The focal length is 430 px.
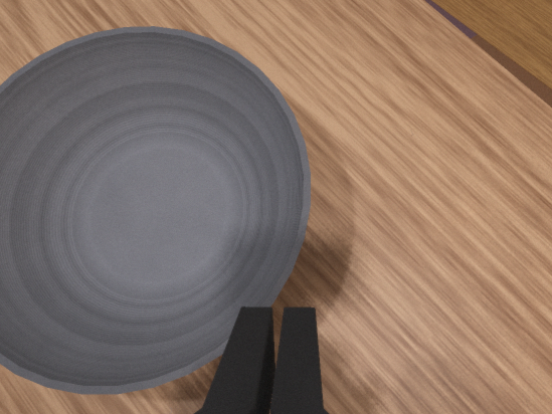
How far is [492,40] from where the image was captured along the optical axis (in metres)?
1.157

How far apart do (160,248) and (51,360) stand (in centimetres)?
6.2

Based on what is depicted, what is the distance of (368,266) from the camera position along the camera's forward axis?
0.202m

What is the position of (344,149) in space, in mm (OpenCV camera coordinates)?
(35, -29, 218)

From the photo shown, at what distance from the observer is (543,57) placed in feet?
3.681

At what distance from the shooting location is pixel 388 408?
0.185 meters

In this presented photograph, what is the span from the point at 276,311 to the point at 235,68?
0.112 metres

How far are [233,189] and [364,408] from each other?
0.119 m

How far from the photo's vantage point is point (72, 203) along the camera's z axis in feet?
0.746

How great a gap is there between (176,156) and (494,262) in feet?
0.539

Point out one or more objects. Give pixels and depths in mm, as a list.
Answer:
- bowl (121, 209): 224 mm

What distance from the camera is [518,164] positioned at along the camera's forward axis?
0.202 m

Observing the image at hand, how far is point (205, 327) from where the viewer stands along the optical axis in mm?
186

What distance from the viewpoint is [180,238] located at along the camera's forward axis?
0.707 feet

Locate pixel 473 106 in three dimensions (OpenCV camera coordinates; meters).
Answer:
(0.101, -0.052, 0.213)
